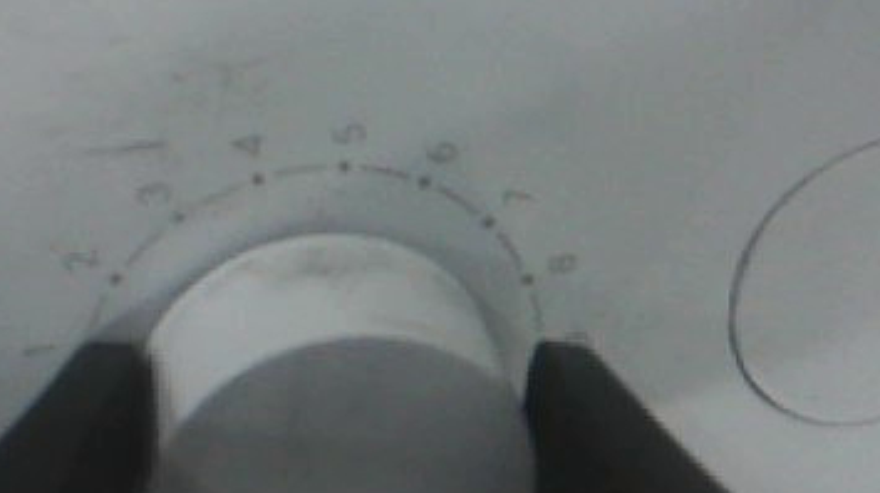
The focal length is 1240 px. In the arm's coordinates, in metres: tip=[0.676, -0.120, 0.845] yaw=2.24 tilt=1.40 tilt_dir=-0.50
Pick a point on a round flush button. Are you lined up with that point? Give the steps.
Round flush button: at (878, 278)
Spot straight below the gripper: (708, 385)
Gap right in the picture ≈ -0.006 m (as if seen from straight overhead; perspective puts the point's pixel right of the landing spot)
Gap up in the picture ≈ 0.006 m
Picture right, in the arm's axes = (cos(yaw), sin(yaw)) = (cos(2.24), sin(2.24)) = (-0.620, 0.784)
Picture up, in the arm's axes = (-sin(yaw), cos(yaw)) = (-0.784, -0.620)
Move = gap right × picture right + gap up × picture up = -0.006 × (-0.620, 0.784) + 0.006 × (-0.784, -0.620) = (-0.001, -0.008) m
Target = tip + move = (0.676, -0.120) + (-0.001, -0.008) = (0.675, -0.128) m
Distance to move = √((-0.001)² + (-0.008)²) = 0.008 m
Lined up (within 0.02 m)? 0.008 < 0.02, so yes
